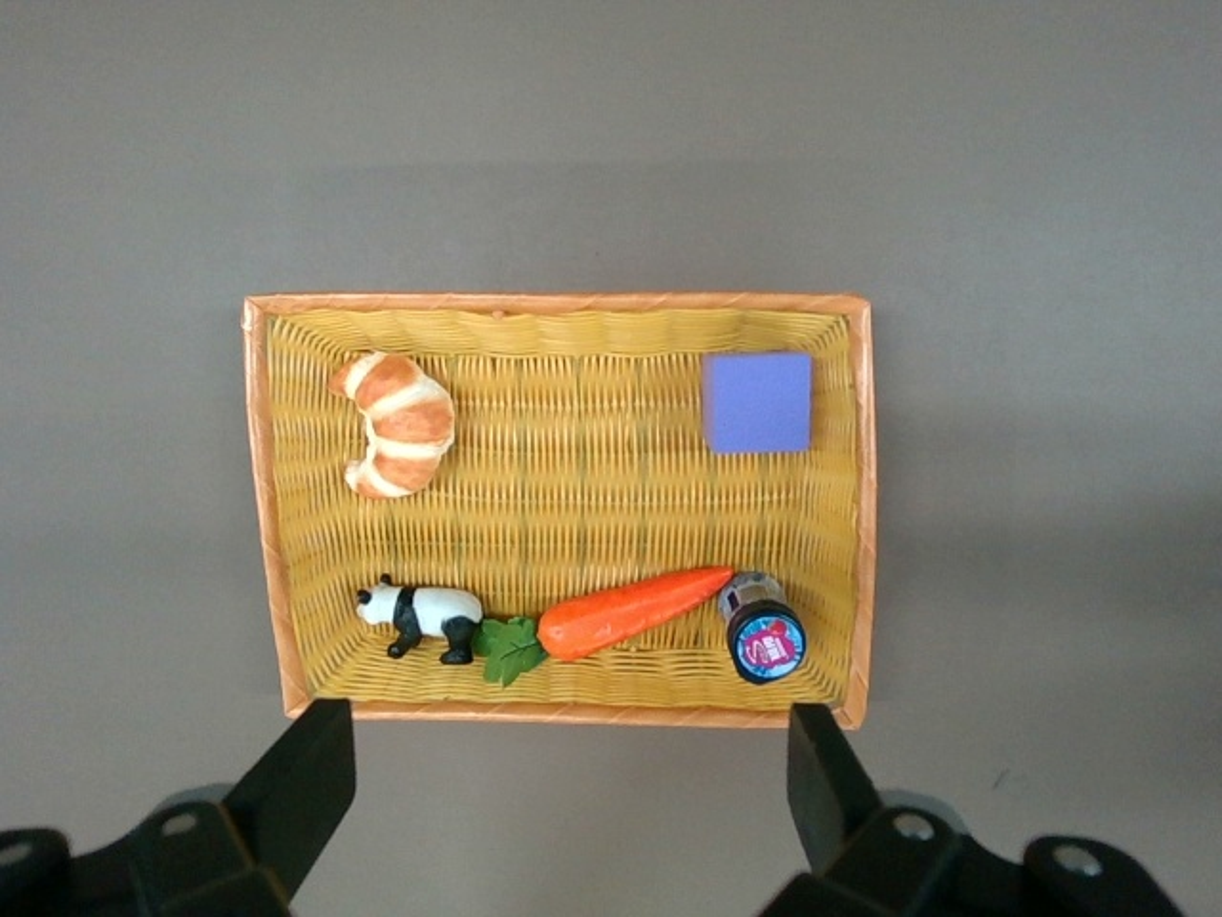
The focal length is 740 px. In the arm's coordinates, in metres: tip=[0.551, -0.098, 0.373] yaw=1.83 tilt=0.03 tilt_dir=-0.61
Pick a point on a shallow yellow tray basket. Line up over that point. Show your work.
Shallow yellow tray basket: pixel (579, 482)
Going straight down, the gripper lands at: (616, 496)
Gap right in the picture: about -0.026 m
Gap up in the picture: about 0.010 m
Picture right, in the arm's axes = (cos(yaw), sin(yaw)) = (cos(1.83), sin(1.83)) = (-0.256, 0.967)
Picture up, in the arm's axes = (-sin(yaw), cos(yaw)) = (-0.967, -0.256)
Move = gap right * picture right + gap up * picture up = -0.026 * (-0.256, 0.967) + 0.010 * (-0.967, -0.256) = (-0.003, -0.028) m
New position = tip + move = (0.551, -0.098) + (-0.003, -0.028) = (0.548, -0.126) m
Length of the move = sqrt((-0.003)^2 + (-0.028)^2) = 0.028 m
Lined up already (within 0.02 m)? 0.028 >= 0.02, so no
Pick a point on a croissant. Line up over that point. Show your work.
Croissant: pixel (405, 405)
Going straight down, the gripper lands at: (616, 496)
Gap right in the picture: about -0.134 m
Gap up in the picture: about 0.070 m
Picture right, in the arm's axes = (cos(yaw), sin(yaw)) = (cos(1.83), sin(1.83)) = (-0.256, 0.967)
Picture up, in the arm's axes = (-sin(yaw), cos(yaw)) = (-0.967, -0.256)
Move = gap right * picture right + gap up * picture up = -0.134 * (-0.256, 0.967) + 0.070 * (-0.967, -0.256) = (-0.033, -0.147) m
New position = tip + move = (0.551, -0.098) + (-0.033, -0.147) = (0.518, -0.245) m
Length of the move = sqrt((-0.033)^2 + (-0.147)^2) = 0.151 m
Lined up already (within 0.02 m)? 0.151 >= 0.02, so no
